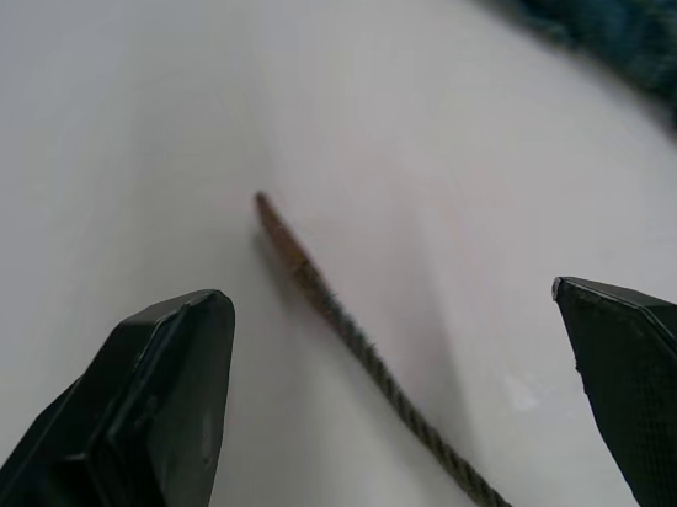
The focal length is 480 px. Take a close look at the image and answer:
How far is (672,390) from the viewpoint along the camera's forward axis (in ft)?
0.203

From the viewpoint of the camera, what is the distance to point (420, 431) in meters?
0.134

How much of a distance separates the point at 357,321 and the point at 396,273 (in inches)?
0.82

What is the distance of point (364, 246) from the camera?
0.159m

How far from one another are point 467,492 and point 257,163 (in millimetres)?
124

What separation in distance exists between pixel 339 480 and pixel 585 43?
0.223 m

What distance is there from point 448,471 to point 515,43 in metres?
0.191

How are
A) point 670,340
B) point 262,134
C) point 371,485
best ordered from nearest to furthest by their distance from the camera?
point 670,340 → point 371,485 → point 262,134

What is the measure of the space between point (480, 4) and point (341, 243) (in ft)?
0.502

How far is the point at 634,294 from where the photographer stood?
0.256 ft

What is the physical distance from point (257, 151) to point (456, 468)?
0.122m

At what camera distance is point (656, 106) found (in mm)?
213

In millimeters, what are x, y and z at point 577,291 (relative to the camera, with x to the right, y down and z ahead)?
(46, 7, 89)

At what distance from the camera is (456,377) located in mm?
140

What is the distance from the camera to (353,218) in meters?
0.164

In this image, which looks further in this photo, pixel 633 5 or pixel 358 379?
pixel 633 5

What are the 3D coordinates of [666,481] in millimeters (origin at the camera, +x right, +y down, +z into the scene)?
(46, 32, 64)

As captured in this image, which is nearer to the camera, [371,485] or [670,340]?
[670,340]

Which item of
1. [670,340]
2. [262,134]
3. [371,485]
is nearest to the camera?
[670,340]

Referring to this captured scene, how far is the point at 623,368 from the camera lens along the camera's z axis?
0.073 metres

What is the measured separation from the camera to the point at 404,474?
129mm

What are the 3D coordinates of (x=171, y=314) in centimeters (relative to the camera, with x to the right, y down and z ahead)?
(-2.6, 0.9, 7.5)
